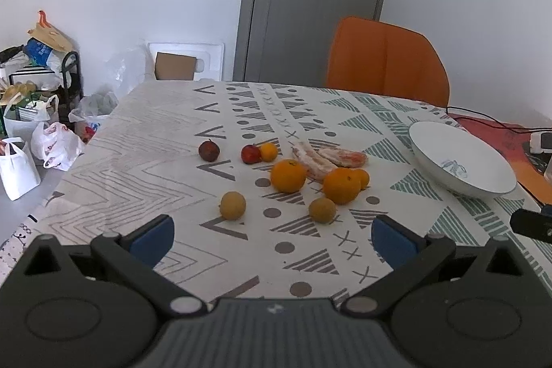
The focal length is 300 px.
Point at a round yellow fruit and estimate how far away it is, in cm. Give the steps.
Pixel: (233, 203)
Endpoints: (232, 191), (232, 220)
Apparent span = 220 - 191 = 29 px
True span ≈ 2.7 cm
Depth = focal length · true span / apparent span = 300 · 2.7 / 29 = 27.9 cm
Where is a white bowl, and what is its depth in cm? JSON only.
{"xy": [466, 165], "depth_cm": 43.5}
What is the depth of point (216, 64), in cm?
170.8
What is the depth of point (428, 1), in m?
1.271
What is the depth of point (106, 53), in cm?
154.6
